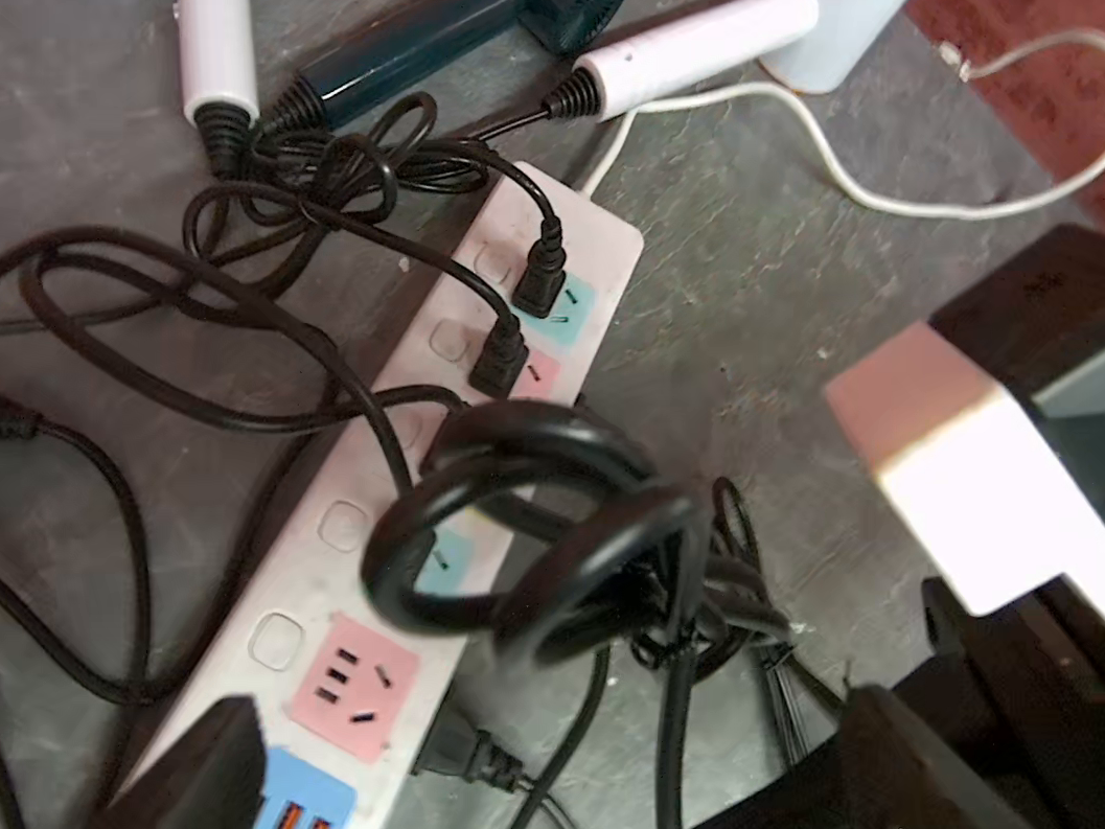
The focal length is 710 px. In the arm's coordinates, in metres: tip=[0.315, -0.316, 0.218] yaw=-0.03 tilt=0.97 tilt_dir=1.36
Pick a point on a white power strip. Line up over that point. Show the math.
White power strip: pixel (313, 572)
Where the gripper would land: (423, 723)
Error right in the picture ≈ -0.043 m
Error up in the picture ≈ 0.046 m
Picture right, in the arm's axes = (cos(yaw), sin(yaw)) = (cos(-0.03), sin(-0.03)) = (1.000, -0.030)
Picture up, in the arm's axes = (-sin(yaw), cos(yaw)) = (0.030, 1.000)
Move = error right × picture right + error up × picture up = -0.043 × (1.000, -0.030) + 0.046 × (0.030, 1.000) = (-0.042, 0.047) m
Target = tip + move = (0.315, -0.316) + (-0.042, 0.047) = (0.273, -0.269) m
Distance to move = √((-0.042)² + 0.047²) = 0.063 m
Lined up already (within 0.02 m)? 0.063 ≥ 0.02, so no
